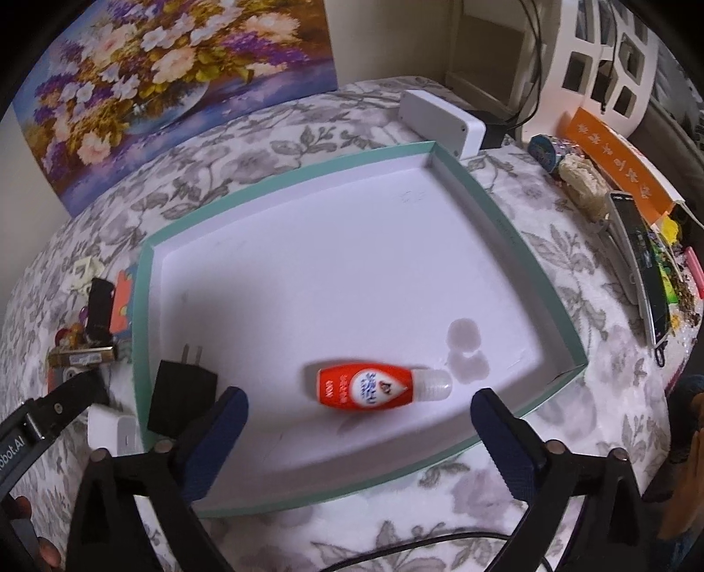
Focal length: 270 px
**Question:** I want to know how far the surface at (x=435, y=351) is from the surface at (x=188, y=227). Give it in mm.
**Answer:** approx 229mm

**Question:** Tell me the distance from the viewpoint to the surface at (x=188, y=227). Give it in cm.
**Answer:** The camera is 20.3cm from the surface at (x=188, y=227).

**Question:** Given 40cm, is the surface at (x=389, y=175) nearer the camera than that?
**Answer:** Yes.

